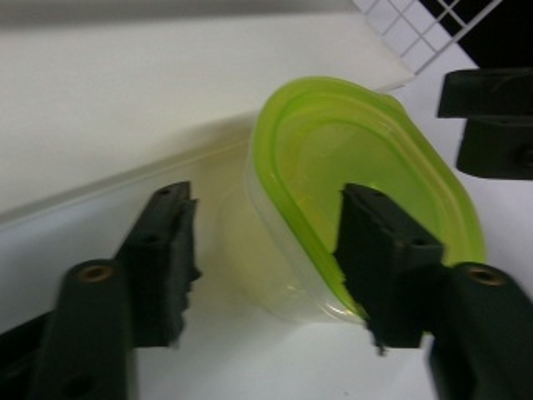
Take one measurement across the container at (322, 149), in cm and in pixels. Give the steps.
Actual size: about 10.6 cm
Edges: (222, 248), (434, 149)
Size in the image = sqrt((434 - 222)^2 + (248 - 149)^2) = 234 px
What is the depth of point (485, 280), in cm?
6.8
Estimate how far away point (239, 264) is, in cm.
16.5
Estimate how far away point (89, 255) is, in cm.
13.7
